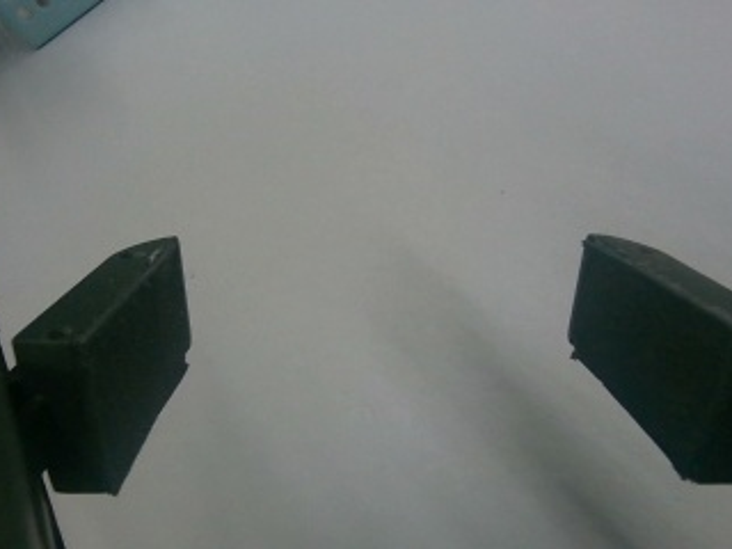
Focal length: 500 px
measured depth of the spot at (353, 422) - 15.1 centimeters.
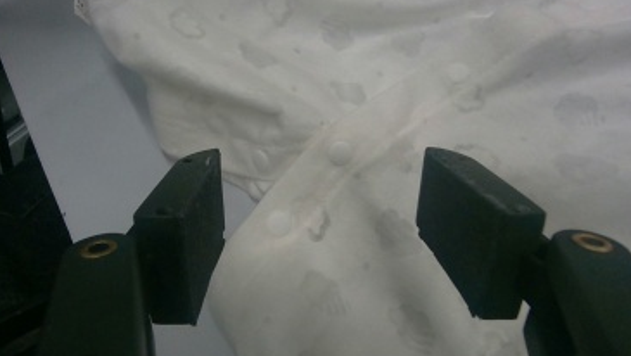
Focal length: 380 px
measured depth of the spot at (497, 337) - 12.7 centimeters.
